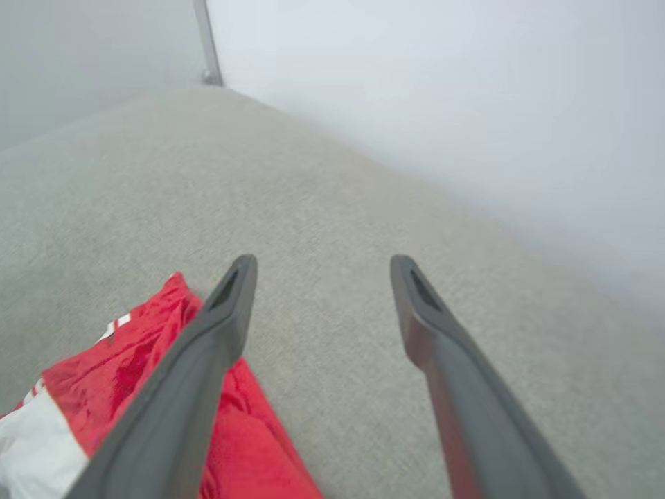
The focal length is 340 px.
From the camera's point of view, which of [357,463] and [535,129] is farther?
[535,129]

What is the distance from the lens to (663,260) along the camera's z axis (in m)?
0.437

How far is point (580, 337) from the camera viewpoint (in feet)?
0.960

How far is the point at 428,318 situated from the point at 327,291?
0.221 meters

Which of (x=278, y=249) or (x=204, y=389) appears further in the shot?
(x=278, y=249)

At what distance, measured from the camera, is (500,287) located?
0.324m

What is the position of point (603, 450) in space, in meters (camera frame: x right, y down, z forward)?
(0.183, 0.135, 0.229)

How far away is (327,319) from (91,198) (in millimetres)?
310

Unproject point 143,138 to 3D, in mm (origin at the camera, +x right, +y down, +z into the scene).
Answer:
(-271, -158, 469)

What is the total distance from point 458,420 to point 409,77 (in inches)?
23.64

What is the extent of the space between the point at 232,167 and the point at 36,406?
30.7 cm

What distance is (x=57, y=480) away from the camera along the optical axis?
189mm

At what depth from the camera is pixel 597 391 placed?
0.850 ft

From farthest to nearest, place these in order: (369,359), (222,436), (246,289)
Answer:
(369,359) > (222,436) > (246,289)

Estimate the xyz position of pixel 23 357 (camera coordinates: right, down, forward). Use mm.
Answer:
(-247, 87, 255)

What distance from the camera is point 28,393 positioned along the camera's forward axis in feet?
0.775

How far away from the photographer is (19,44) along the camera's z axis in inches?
24.30

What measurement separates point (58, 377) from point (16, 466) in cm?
5.7

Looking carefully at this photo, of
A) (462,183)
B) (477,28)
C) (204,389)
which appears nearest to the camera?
(204,389)

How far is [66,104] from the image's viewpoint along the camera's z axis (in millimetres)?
732

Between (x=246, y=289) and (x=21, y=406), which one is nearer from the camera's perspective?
(x=246, y=289)

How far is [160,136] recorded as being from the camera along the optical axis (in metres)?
0.474

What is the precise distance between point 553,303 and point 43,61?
98.3cm
